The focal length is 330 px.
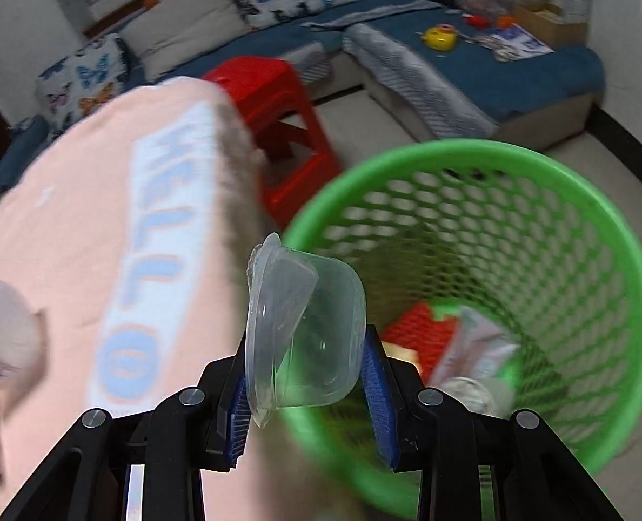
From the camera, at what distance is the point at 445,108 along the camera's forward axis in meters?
0.819

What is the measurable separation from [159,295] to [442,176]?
0.238 metres

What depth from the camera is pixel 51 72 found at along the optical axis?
1.172 meters

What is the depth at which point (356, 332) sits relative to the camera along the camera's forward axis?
11.4 centimetres

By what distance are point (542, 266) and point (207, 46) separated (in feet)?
5.676

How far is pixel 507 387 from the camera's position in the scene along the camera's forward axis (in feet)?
1.045

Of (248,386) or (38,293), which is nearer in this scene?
(248,386)

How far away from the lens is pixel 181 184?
9.96 inches

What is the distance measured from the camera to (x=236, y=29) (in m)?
1.373

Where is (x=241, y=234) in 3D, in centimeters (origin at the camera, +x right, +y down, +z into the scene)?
(-5.8, -1.9, 23.7)

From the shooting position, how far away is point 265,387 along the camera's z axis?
9.4 centimetres

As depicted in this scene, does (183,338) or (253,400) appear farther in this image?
(183,338)

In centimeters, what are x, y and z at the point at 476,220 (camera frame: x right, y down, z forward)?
(15.1, -3.8, 29.7)

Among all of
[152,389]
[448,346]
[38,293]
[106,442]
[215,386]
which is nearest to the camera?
[106,442]

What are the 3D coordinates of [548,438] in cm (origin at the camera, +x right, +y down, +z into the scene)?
(5.5, 4.3, 5.8)

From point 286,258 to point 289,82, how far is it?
2.560ft

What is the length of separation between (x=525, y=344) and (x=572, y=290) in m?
0.118

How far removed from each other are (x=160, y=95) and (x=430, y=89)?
764 millimetres

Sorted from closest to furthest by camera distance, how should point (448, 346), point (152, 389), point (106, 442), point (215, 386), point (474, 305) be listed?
point (106, 442)
point (215, 386)
point (152, 389)
point (448, 346)
point (474, 305)

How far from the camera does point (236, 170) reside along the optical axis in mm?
286

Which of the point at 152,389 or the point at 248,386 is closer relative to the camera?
the point at 248,386

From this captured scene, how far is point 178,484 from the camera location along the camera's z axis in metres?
0.049

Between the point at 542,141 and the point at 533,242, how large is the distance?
3.188 feet
